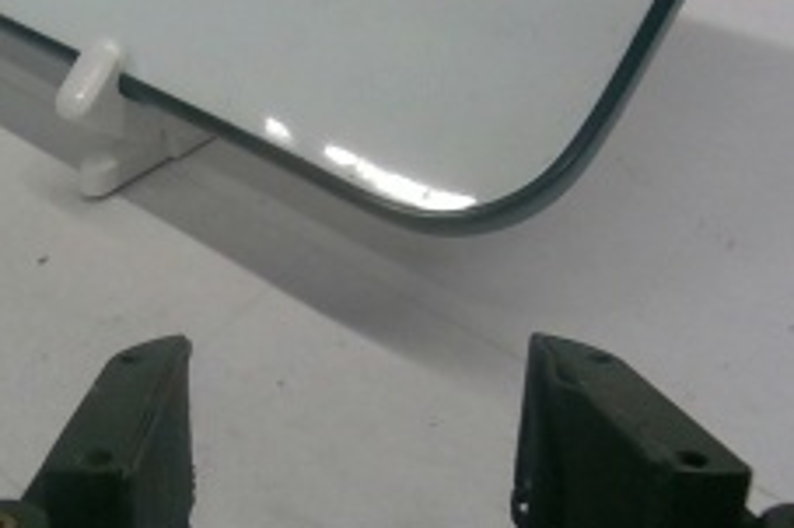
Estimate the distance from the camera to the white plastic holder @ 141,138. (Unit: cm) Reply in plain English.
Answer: Seen from the camera, the white plastic holder @ 141,138 lies at a depth of 20.5 cm.
